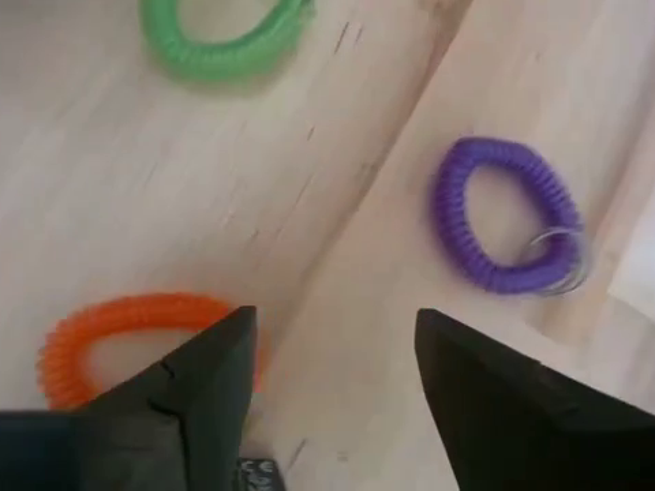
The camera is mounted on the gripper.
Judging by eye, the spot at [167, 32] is 0.12 m from the camera.
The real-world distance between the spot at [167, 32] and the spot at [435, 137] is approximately 0.09 m.
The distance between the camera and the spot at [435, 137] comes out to 0.14 m.
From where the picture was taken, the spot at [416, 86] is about 0.14 m away.
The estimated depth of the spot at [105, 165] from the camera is 0.12 m.
